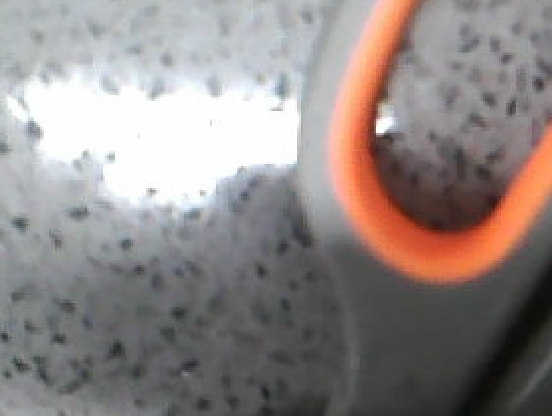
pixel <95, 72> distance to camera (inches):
4
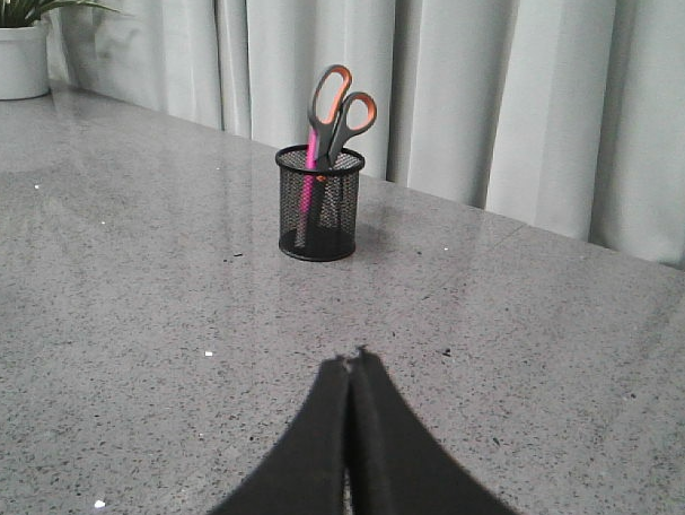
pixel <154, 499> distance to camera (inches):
12
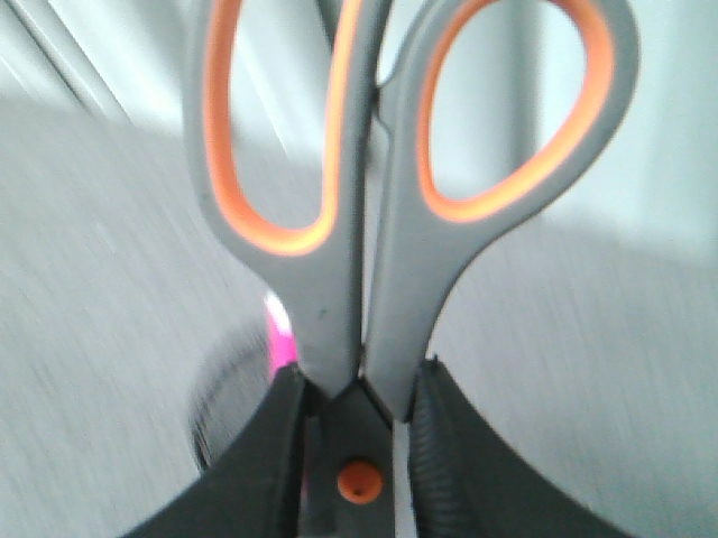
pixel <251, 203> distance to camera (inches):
19
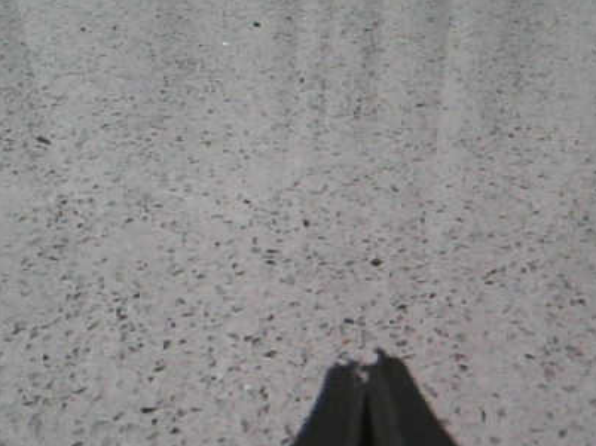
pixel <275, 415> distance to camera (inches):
6
